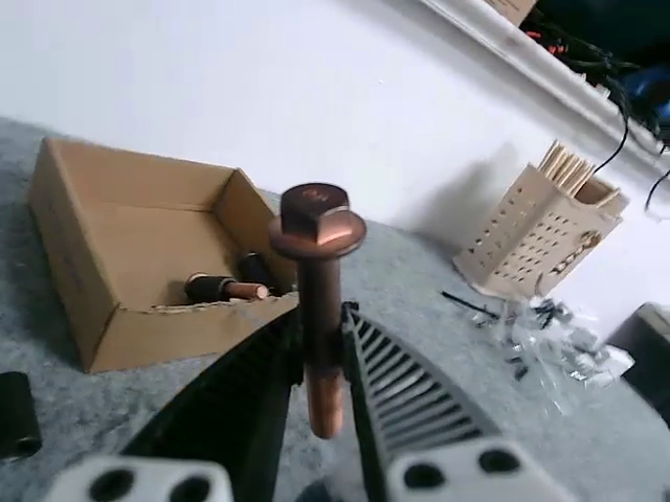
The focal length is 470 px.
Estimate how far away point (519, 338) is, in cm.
49.7
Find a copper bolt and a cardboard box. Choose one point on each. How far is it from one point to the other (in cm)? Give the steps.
Copper bolt: pixel (319, 245), depth ≈ 10.8 cm
Cardboard box: pixel (72, 252), depth ≈ 25.2 cm
Gap across the image ≈ 13.6 cm
Depth gap = 25.2 - 10.8 = 14.4 cm
Distance = sqrt(gap across the image^2 + depth gap^2) = sqrt(13.6^2 + 14.4^2) = 19.8 cm
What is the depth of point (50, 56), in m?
0.37
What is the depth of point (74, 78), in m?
0.39
